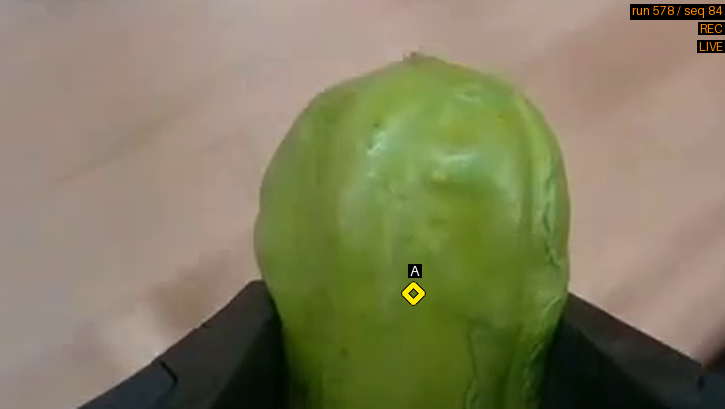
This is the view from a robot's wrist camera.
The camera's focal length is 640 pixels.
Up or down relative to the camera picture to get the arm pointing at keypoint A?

up

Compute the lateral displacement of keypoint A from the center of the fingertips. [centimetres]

0.1 to the right

